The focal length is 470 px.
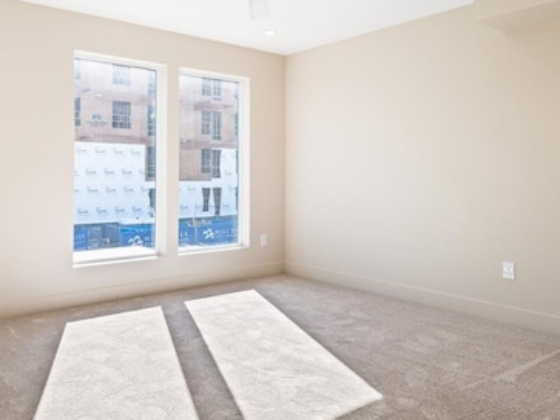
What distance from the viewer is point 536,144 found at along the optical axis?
12.4 ft

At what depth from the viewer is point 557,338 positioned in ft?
12.1

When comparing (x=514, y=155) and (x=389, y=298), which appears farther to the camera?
(x=389, y=298)

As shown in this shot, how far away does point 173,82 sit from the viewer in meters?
4.51

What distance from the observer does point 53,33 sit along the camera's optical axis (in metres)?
3.67

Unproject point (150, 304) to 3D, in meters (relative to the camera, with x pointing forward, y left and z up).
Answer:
(4.09, 1.14, -0.82)

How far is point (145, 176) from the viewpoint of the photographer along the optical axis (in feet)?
14.8

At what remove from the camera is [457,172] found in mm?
4230

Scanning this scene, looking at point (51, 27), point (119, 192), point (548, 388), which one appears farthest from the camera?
point (119, 192)

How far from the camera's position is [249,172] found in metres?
5.28

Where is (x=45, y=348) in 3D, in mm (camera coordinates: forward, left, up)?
(3033, 1550, -905)

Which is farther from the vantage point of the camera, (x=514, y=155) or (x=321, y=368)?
(x=514, y=155)

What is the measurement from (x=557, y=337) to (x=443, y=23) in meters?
2.58

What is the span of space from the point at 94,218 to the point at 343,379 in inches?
102

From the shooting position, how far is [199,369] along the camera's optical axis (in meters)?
2.85

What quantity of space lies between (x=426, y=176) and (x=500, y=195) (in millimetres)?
632

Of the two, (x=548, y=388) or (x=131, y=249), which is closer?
(x=548, y=388)

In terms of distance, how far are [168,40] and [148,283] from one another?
237 centimetres

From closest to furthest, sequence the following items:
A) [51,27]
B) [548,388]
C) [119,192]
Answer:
[548,388]
[51,27]
[119,192]

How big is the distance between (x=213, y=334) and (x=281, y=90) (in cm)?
313

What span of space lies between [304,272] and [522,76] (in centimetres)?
286

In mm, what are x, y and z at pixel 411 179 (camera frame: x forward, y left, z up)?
(4531, -1174, 295)

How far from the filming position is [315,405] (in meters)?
2.49
